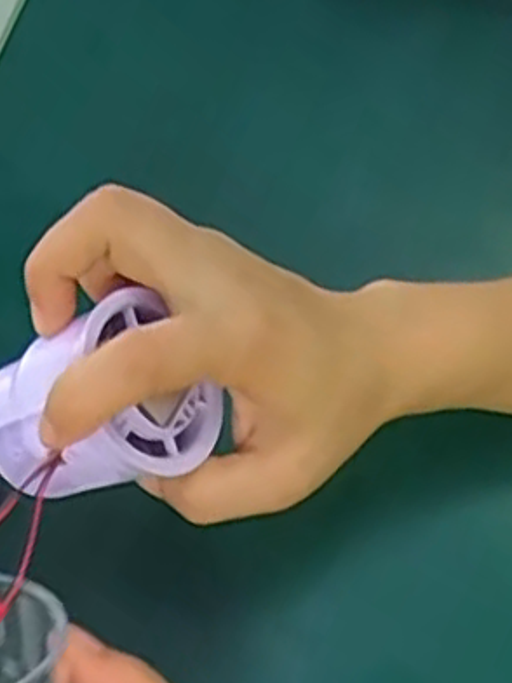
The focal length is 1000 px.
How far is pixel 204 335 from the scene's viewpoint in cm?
26.2

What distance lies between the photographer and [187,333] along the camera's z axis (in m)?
0.260

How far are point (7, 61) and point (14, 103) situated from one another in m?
0.022

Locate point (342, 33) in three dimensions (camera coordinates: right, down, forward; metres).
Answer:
(0.044, -0.155, 0.502)

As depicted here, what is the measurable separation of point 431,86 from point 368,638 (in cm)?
27.0

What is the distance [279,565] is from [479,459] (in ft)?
0.290

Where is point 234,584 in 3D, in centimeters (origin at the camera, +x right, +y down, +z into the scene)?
(-0.8, 9.0, 37.0)

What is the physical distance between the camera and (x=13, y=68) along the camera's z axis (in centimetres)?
46.6

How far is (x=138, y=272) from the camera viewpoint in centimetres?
27.6

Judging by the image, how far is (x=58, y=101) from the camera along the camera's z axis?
18.52 inches

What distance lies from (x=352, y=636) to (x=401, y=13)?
0.306 meters

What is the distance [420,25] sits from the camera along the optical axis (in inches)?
19.58

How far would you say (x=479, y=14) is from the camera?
0.492 m

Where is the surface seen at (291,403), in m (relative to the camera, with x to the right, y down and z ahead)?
(0.010, 0.018, 0.283)

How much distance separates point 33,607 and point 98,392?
65mm

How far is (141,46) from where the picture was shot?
49.5 centimetres

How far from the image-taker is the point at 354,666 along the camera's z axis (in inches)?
14.35
